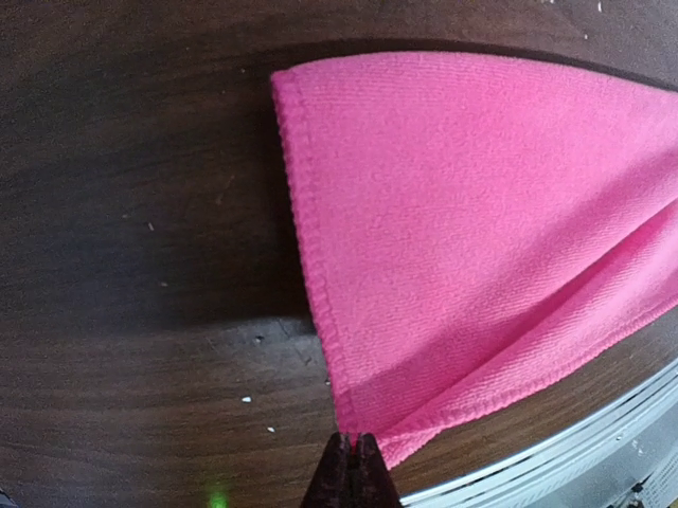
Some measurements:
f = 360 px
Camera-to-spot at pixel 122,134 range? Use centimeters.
Approximately 8.7 cm.

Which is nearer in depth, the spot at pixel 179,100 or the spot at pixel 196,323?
The spot at pixel 179,100.

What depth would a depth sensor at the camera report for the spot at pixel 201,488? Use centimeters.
Approximately 15.2 cm.

